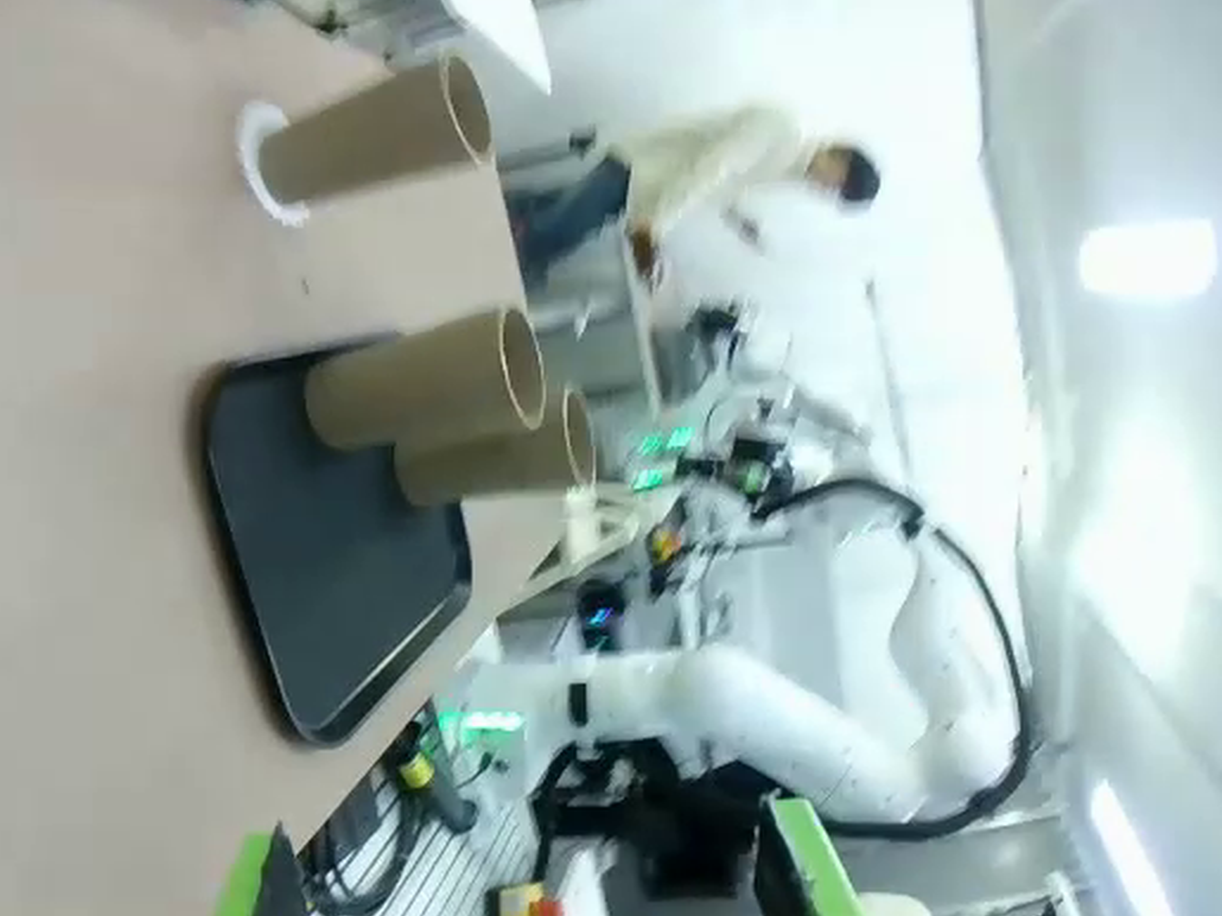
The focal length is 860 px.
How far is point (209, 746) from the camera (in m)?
0.45
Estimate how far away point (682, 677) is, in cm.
102.7
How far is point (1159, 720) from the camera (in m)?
2.67
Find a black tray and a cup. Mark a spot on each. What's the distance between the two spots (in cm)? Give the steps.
Black tray: pixel (349, 580), depth ~ 62.7 cm
Cup: pixel (456, 380), depth ~ 54.7 cm
Gap in the image plane ~ 15.9 cm
Depth gap = 62.7 - 54.7 = 8.0 cm
Total distance = sqrt(gap in the image plane**2 + depth gap**2) = sqrt(15.9**2 + 8.0**2) = 17.8 cm
